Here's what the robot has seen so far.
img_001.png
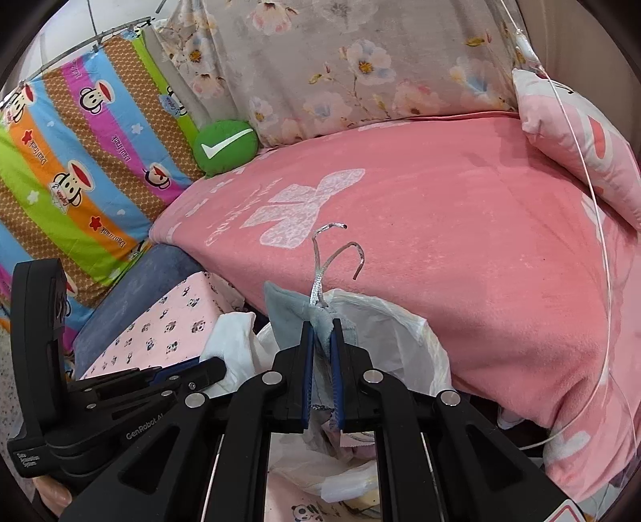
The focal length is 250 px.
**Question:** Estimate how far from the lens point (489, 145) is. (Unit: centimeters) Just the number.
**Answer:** 40.2

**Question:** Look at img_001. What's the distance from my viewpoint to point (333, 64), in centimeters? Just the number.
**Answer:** 63.1

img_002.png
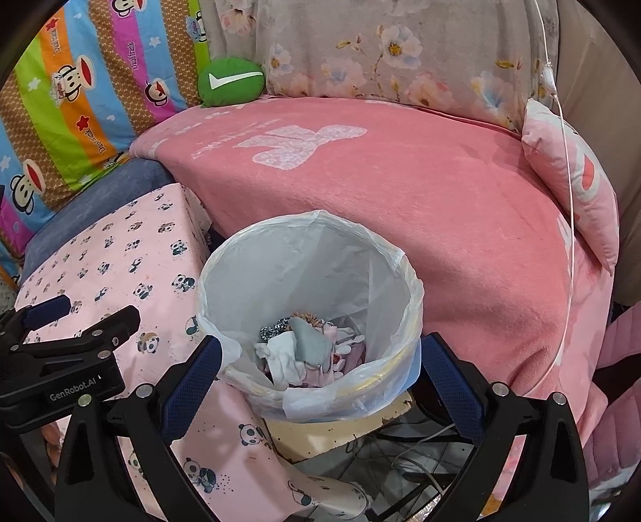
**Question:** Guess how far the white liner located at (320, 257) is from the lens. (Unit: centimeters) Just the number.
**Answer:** 37.5

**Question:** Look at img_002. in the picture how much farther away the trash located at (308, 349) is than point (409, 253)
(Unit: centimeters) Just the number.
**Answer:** 8.7

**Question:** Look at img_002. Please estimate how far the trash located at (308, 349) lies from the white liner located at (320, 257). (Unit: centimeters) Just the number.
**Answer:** 14.2

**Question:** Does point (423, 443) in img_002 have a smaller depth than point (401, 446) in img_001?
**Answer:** no

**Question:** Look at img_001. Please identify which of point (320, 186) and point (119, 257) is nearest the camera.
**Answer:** point (320, 186)

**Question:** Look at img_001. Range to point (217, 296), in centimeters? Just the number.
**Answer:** 53.4

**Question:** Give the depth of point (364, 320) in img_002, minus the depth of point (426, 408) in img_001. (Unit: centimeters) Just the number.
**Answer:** 33.4

